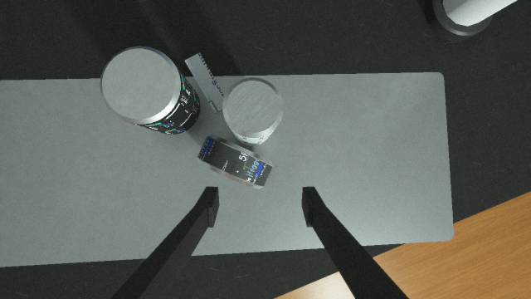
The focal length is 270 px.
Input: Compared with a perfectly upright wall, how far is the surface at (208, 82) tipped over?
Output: 90 degrees
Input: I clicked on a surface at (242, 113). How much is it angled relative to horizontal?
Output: 0 degrees
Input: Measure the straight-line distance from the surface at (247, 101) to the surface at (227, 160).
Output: 7.3 centimeters
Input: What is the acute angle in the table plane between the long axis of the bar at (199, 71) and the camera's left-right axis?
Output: 60 degrees
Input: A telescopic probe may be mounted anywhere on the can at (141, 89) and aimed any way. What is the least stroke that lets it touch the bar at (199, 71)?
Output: 0.7 centimeters
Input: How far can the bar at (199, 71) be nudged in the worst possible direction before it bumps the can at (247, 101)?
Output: 1.4 centimeters
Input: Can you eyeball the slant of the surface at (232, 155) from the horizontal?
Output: 5 degrees
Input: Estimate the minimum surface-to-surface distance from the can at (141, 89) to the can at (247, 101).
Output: 4.4 centimeters
